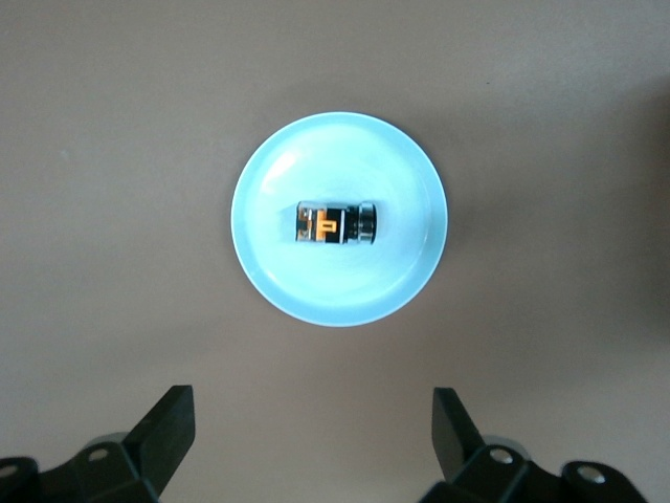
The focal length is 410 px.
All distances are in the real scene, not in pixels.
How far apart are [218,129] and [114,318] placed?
0.208 m

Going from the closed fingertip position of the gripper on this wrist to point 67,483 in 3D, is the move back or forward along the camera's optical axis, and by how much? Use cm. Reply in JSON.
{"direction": "back", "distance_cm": 6.6}

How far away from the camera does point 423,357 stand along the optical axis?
0.401 meters

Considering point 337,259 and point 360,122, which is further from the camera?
point 337,259

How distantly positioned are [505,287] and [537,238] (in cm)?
5.4

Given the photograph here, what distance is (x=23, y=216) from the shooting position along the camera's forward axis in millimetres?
366

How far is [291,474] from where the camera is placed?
436 millimetres

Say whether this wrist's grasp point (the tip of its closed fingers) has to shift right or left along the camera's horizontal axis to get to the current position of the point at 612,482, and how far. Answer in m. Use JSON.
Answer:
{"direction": "right", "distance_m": 0.074}

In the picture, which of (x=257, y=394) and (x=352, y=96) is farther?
(x=257, y=394)

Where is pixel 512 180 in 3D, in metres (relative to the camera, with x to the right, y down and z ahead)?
(0.154, -0.066, 0.358)

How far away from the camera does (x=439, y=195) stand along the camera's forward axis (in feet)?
1.127

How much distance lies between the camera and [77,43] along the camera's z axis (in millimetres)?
330

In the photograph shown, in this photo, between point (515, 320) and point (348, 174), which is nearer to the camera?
point (348, 174)

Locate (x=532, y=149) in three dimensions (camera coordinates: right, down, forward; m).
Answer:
(0.169, -0.093, 0.351)

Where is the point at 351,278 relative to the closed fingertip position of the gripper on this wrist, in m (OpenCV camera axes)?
(0.022, -0.041, 0.213)

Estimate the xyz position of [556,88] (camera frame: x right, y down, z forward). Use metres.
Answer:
(0.184, -0.141, 0.339)

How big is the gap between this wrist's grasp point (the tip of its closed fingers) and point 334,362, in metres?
0.242

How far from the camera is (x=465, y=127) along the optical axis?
34.7 centimetres

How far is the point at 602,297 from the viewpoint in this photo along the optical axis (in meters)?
0.385

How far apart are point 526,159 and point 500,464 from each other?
1.025ft

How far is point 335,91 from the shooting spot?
34.0cm

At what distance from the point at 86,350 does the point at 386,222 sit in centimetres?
32.1

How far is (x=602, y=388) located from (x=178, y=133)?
476 millimetres

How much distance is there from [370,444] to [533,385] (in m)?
0.179

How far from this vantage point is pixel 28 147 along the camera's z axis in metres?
0.351
